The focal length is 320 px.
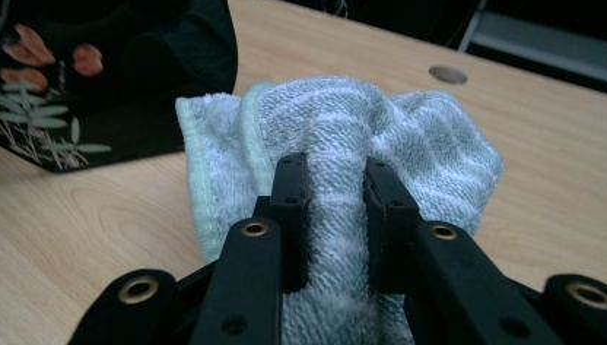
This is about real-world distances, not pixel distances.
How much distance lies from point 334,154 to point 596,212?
0.27 meters

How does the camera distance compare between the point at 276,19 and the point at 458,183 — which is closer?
the point at 458,183

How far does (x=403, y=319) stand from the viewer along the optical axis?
0.09 metres

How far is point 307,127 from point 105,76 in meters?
0.17

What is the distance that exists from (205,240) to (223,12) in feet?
0.58

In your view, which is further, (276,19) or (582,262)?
(276,19)

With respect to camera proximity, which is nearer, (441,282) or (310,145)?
(441,282)

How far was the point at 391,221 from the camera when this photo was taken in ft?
0.25

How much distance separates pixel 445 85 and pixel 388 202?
1.179ft

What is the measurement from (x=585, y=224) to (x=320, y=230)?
26.0cm

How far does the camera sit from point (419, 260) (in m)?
0.07

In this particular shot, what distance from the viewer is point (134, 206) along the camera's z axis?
8.54 inches

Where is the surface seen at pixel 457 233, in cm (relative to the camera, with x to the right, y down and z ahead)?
(3.5, 1.4, 7.1)

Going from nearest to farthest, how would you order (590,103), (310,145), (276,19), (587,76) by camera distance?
1. (310,145)
2. (590,103)
3. (276,19)
4. (587,76)

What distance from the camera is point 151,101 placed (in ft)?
0.73

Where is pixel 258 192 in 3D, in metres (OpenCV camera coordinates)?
(-0.014, 0.006, 0.099)

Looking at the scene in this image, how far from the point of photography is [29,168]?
0.767ft

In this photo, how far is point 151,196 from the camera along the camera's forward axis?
0.22 m

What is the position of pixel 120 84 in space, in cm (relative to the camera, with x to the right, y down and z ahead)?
(-12.1, -5.8, 20.9)

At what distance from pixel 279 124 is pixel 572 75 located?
6.218 feet

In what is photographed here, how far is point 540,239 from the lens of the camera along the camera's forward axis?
22.5 centimetres

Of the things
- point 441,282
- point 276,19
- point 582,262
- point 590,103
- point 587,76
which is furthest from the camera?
point 587,76

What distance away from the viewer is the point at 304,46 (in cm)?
43.0
